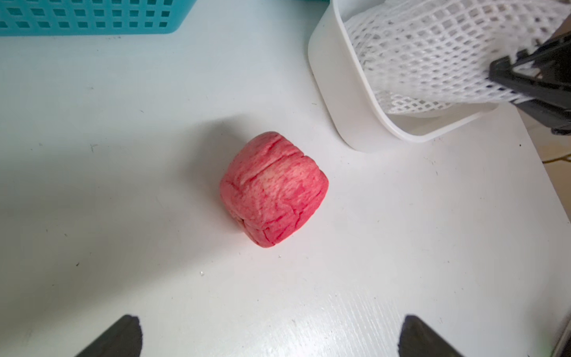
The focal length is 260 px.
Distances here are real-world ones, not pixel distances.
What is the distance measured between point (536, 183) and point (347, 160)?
0.415 metres

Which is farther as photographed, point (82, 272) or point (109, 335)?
point (82, 272)

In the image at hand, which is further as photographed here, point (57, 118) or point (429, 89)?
point (429, 89)

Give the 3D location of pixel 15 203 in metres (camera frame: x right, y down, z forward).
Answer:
(-0.160, 0.014, 0.147)

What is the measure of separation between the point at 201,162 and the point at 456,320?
0.315 m

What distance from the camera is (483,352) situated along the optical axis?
1.022 ft

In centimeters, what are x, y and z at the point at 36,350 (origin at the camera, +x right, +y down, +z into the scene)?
(-13.8, 8.9, 13.8)

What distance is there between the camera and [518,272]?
1.258ft

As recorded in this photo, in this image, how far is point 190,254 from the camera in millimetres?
187

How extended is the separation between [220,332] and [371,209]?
7.10 inches

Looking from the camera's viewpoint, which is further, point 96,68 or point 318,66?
point 318,66

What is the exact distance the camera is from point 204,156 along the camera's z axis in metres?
0.208

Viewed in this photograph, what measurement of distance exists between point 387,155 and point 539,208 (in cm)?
34.2

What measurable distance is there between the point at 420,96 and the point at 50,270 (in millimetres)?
331

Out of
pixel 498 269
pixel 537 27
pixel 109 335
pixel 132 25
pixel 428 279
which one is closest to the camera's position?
pixel 109 335

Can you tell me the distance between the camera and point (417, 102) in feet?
0.949

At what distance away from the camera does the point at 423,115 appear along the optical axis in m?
0.317

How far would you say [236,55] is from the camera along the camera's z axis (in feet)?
0.803

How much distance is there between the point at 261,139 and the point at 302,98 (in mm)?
108

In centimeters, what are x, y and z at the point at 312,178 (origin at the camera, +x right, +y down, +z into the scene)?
(1.8, 0.0, 18.0)

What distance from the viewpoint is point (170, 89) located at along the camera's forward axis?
0.207 meters

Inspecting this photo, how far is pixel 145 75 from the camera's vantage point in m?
0.200

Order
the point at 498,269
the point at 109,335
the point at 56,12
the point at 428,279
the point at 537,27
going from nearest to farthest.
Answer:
the point at 109,335 < the point at 56,12 < the point at 537,27 < the point at 428,279 < the point at 498,269
